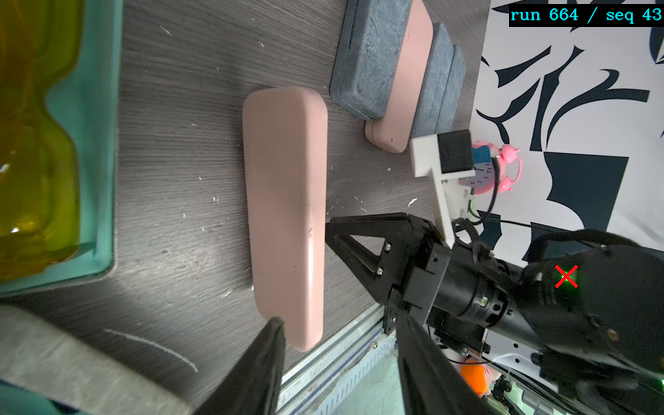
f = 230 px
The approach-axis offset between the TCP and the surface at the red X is 4 centimeters.
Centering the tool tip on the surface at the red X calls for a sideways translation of 13 centimeters to the right.
